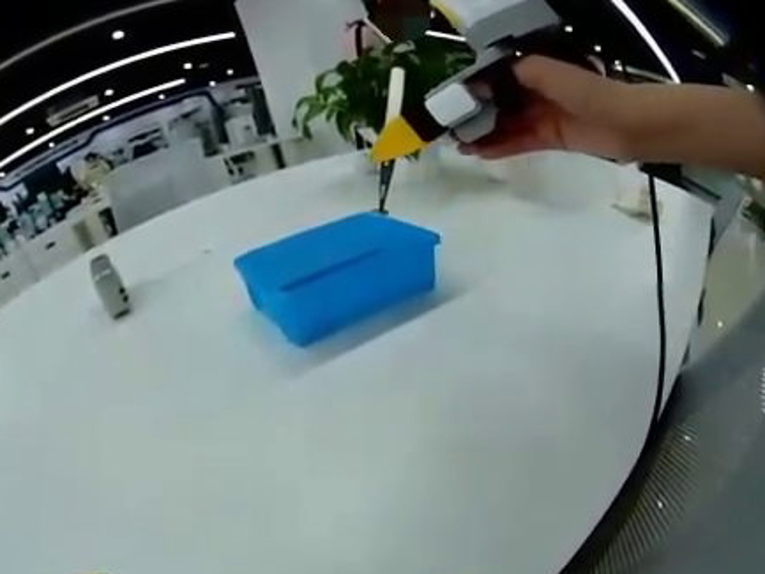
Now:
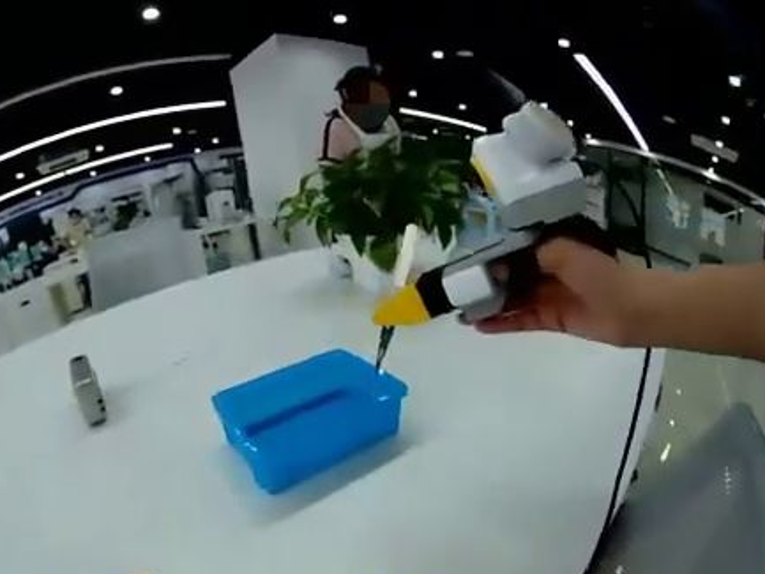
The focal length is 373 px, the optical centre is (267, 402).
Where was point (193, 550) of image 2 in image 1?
[216, 408]
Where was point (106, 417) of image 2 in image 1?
[130, 307]
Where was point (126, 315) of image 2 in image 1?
[150, 228]
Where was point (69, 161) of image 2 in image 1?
[79, 109]
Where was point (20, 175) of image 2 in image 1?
[30, 130]
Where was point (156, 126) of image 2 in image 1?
[165, 64]
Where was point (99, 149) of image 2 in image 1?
[109, 93]
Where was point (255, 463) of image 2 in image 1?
[283, 318]
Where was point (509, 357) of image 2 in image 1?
[546, 233]
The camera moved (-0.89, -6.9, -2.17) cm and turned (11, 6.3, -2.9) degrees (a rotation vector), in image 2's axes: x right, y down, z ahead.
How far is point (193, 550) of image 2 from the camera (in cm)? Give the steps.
In image 1: (216, 408)
Lens distortion: too large to triangulate
Depth by eye ~ 29.1 cm
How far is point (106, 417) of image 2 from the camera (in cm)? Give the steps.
In image 1: (130, 307)
Lens distortion: too large to triangulate
Depth by eye ~ 49.2 cm
